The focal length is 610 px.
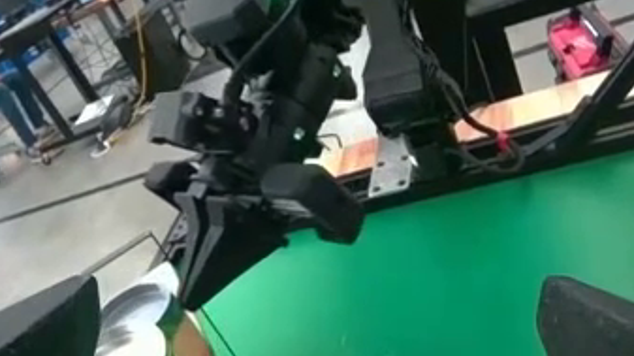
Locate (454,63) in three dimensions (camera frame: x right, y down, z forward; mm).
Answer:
(227, -191, 1048)

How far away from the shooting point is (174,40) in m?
4.60

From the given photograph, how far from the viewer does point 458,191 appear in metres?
0.70

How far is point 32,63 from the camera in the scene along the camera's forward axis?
472.3cm

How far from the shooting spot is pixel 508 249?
1.935ft

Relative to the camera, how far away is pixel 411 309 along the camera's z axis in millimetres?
575

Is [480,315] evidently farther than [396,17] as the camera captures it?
No

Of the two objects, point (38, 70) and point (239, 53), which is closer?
point (239, 53)

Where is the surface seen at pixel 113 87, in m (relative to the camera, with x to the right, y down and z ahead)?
(-1.634, -0.722, 4.787)

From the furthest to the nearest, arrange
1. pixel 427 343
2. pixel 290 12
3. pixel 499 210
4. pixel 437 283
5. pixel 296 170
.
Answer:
pixel 499 210 → pixel 437 283 → pixel 427 343 → pixel 290 12 → pixel 296 170

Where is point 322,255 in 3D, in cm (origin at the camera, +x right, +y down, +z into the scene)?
(0.5, 8.9, 70.1)

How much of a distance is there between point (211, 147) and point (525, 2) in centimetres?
70.8

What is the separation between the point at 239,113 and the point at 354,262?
1.043 feet

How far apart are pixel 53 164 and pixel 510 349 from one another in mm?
4536

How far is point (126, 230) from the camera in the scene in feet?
9.97

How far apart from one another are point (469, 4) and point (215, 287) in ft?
2.45

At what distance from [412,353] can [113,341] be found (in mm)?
318

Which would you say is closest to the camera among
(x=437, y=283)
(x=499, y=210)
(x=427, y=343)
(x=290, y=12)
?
(x=290, y=12)

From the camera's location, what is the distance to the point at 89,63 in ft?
15.91

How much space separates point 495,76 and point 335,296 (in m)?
0.64

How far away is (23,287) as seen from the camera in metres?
2.97

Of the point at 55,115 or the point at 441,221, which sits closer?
the point at 441,221

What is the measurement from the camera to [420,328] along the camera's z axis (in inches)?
21.62
